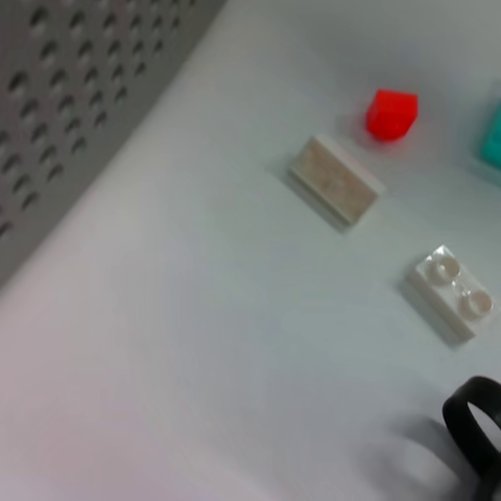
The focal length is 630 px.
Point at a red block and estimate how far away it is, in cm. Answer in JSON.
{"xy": [392, 112], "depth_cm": 23.6}
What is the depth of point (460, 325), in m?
0.22
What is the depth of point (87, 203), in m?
0.21
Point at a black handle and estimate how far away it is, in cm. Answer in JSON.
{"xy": [481, 391], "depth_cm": 18.9}
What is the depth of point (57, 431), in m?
0.19
